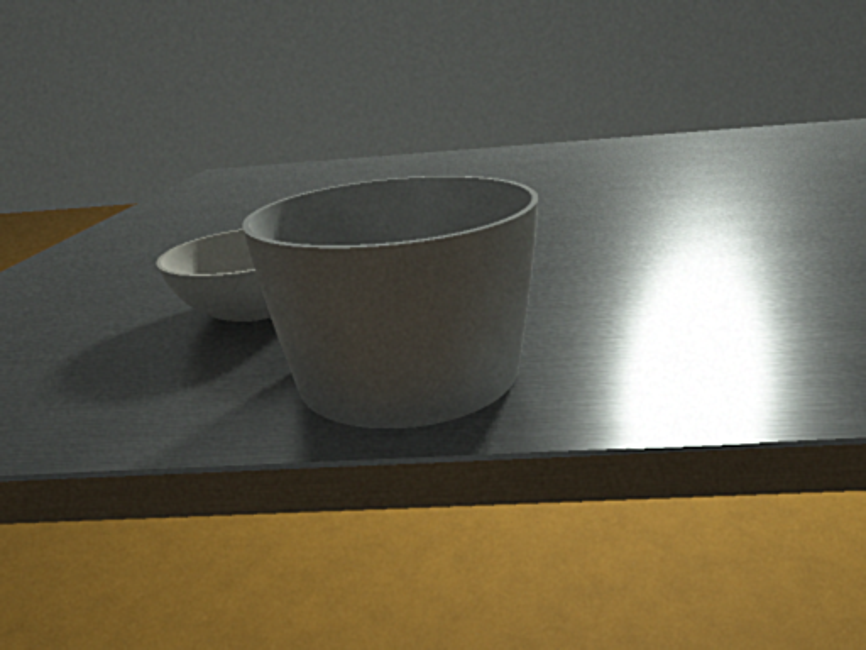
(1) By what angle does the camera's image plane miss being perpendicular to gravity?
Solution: 67°
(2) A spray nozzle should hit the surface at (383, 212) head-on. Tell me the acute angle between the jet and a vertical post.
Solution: 84°
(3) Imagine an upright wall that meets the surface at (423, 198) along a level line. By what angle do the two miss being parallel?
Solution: 5°
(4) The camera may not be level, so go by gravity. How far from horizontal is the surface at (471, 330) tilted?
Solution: 82°
